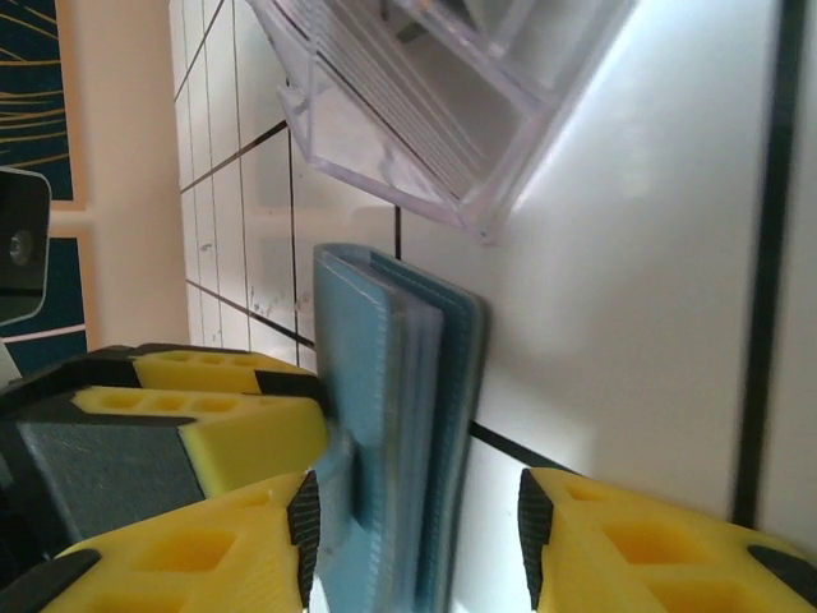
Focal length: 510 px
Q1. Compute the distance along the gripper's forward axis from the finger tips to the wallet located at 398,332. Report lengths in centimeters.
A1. 2.5 cm from the fingertips.

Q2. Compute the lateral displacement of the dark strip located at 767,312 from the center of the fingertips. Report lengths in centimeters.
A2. Roughly 4.6 cm to the right for the dark strip located at 767,312.

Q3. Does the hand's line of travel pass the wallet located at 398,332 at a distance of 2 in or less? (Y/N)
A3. Y

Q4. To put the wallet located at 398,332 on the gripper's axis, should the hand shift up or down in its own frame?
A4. To aim directly at the wallet located at 398,332, the end effector must shift, in its own frame, up.

